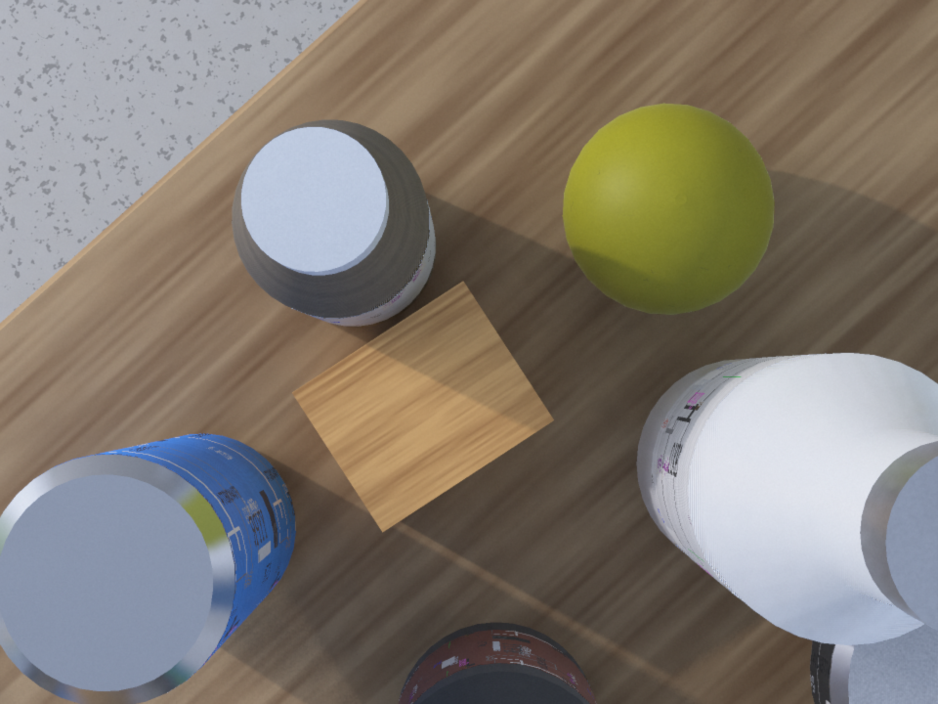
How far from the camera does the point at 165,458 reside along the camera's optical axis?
1.231 feet

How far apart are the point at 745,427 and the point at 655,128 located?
0.12 m

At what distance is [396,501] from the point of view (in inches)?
17.33

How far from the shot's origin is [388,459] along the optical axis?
1.445 ft

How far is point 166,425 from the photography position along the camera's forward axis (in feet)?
1.61

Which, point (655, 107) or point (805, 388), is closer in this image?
point (805, 388)

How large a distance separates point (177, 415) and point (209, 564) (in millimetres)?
140

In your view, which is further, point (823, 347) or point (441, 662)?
point (823, 347)

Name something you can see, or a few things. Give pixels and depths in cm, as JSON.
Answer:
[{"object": "ball", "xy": [668, 209], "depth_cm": 43.4}, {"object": "can", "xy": [139, 564], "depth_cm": 35.5}]

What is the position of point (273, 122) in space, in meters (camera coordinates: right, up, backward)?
(-0.056, 0.066, -0.491)

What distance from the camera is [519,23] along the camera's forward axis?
0.49 meters

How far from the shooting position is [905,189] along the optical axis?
0.49 meters

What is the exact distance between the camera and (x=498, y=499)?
48.9 centimetres

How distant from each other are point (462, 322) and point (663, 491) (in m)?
0.07

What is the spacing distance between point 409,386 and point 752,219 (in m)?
0.10

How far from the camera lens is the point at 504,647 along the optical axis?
0.44 m

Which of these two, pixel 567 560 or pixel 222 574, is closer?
pixel 222 574

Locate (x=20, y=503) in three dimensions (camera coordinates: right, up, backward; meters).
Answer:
(-0.094, -0.032, -0.358)
